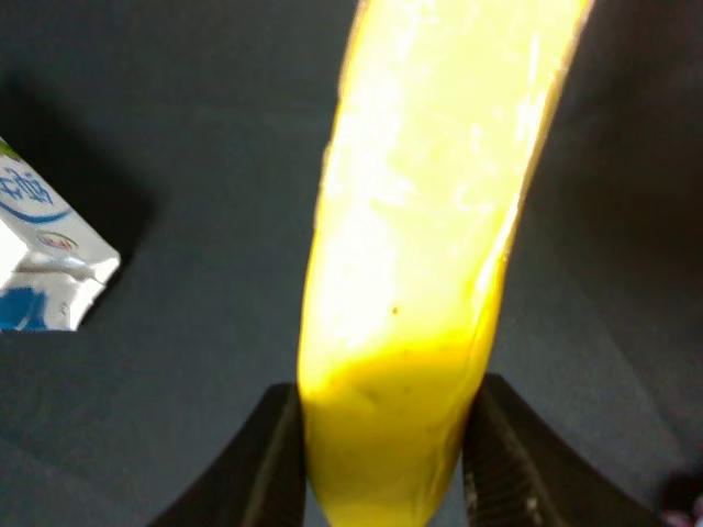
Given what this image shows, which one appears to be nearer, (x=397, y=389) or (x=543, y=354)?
(x=397, y=389)

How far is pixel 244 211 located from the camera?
302 millimetres

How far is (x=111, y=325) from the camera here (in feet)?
1.028

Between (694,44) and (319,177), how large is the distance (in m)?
0.159

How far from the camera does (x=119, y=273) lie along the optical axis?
31.4 cm

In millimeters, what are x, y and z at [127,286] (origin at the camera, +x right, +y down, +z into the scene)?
(-104, 12, 313)

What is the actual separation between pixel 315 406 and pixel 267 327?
0.629ft

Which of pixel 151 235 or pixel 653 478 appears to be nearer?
pixel 653 478

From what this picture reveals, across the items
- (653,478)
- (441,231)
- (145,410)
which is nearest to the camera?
(441,231)

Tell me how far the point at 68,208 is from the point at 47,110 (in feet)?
0.236

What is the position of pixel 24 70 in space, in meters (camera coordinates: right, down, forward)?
(-0.162, -0.095, 0.337)

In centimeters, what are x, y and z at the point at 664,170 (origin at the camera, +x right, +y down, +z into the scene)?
(12.2, -3.5, 26.2)

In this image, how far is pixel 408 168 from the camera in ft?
0.315

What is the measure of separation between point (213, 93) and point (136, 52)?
4.6 centimetres

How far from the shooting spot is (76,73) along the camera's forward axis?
329 mm

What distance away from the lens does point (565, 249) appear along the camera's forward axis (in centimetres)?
26.8

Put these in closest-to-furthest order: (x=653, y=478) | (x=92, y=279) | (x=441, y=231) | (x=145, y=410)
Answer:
(x=441, y=231), (x=653, y=478), (x=92, y=279), (x=145, y=410)

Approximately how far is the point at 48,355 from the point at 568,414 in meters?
0.235

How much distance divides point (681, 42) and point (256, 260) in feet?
0.641

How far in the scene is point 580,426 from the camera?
0.261m

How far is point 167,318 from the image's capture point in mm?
307

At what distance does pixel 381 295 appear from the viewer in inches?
3.87

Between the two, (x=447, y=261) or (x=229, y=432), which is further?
(x=229, y=432)
